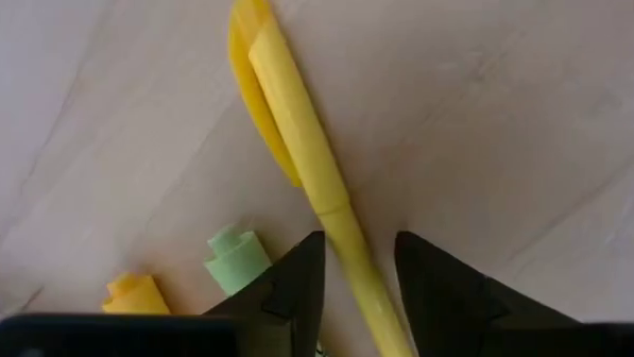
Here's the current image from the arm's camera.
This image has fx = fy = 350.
- Which of the two, the spot at pixel (542, 353) or the spot at pixel (576, 44), is further from the camera?
= spot at pixel (576, 44)
- What's the range from the camera to the spot at pixel (346, 153), in cm? Number only.
= 10.4
- Guess how far the spot at pixel (607, 54) is from the lens. Use cm. Number only.
= 8.3
